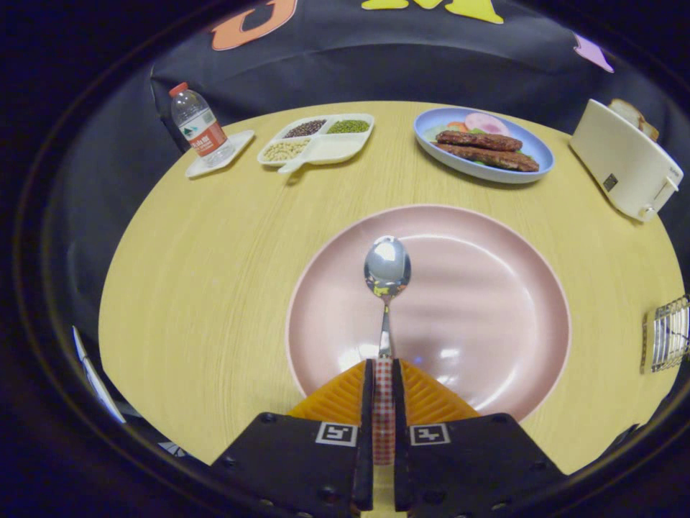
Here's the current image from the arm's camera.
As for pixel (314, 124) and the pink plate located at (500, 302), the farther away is pixel (314, 124).
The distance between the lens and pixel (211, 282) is 21.3 centimeters.
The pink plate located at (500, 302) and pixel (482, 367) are 6.0 centimeters apart.
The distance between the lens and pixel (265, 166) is 30.8 centimeters.
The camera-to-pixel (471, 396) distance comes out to 11.5 centimeters.
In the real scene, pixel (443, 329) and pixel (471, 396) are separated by 6.4 centimeters, point to point.
